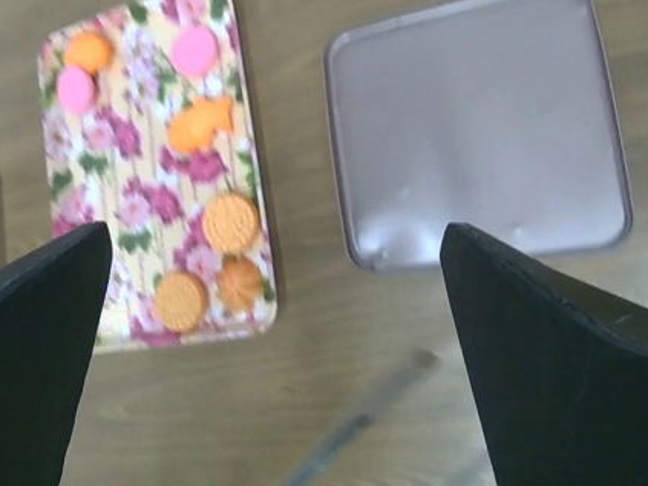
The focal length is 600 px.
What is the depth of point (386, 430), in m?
0.425
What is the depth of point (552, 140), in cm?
39.5
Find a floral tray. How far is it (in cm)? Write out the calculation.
Location: (115, 170)
Opposite edges: (126, 4), (178, 342)
Span in the image = √((178 − 126)² + (342 − 4)²) = 342 px
Real span ≈ 29.9 cm
Distance from the camera = focal length × real span / span in the image = 600 × 29.9 / 342 = 52.5 cm
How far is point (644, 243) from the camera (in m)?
0.369
